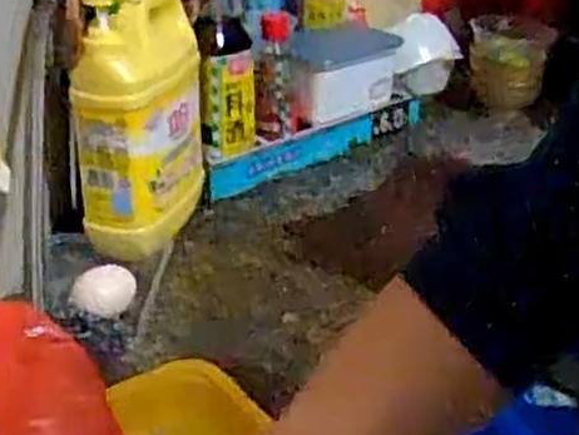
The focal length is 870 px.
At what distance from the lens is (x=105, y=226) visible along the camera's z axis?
0.762 meters

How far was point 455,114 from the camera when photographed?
107.3 centimetres

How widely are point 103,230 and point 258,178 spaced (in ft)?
0.681

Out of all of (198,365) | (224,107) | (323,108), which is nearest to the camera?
(198,365)

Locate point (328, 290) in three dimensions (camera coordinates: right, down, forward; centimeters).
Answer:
(3.5, 6.2, 76.4)

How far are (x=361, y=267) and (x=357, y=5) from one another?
0.535m

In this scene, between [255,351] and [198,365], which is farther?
[255,351]

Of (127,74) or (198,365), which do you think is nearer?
(198,365)

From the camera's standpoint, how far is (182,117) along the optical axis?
773 millimetres

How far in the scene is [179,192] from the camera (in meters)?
0.783

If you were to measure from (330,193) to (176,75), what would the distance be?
24.2 cm

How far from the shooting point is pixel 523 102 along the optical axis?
1.073 metres

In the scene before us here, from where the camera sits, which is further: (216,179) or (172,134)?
(216,179)

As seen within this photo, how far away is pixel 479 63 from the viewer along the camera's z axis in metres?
1.089

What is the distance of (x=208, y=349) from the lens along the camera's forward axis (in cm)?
69.7

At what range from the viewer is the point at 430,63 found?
1.088 metres

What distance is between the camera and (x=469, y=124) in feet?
3.479

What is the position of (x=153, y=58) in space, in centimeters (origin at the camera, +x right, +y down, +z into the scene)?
(-11.4, -13.4, 72.8)

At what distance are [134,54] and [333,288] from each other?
0.861 ft

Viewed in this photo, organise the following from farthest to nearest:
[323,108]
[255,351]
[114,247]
[323,108] → [114,247] → [255,351]

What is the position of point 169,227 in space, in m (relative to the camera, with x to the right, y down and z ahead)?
(-0.105, 0.008, 0.770)

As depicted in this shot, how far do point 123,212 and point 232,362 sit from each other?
166 millimetres

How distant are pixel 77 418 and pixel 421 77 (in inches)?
27.94
